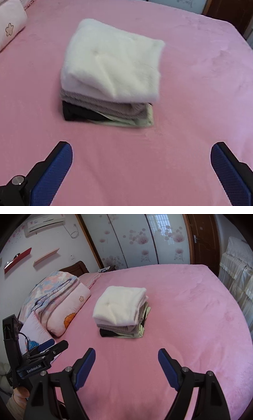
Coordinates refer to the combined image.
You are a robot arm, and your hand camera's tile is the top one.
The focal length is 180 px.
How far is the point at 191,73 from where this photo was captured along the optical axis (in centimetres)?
77.6

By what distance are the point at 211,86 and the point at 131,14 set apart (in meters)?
0.78

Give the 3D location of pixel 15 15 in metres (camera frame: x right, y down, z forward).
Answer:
(-0.585, -0.432, 0.702)

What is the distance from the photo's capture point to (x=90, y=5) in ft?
3.85

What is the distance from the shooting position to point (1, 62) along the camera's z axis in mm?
641

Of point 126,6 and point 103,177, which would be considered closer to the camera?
point 103,177

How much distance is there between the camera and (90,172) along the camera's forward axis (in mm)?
424

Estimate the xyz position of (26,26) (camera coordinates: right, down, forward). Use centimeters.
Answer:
(-60.1, -43.7, 86.2)

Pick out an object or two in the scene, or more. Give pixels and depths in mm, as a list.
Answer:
- smooth pink plush cover [198,101]: 652 mm

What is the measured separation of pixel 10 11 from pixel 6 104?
0.52 metres

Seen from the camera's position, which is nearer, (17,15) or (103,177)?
(103,177)

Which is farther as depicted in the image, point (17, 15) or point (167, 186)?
point (17, 15)

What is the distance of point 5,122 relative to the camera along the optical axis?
0.47 m

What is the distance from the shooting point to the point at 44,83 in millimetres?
607

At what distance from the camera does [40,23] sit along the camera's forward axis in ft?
2.96

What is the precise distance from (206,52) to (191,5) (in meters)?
1.38

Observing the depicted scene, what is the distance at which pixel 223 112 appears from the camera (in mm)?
628

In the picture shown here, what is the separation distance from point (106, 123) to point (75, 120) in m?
0.10
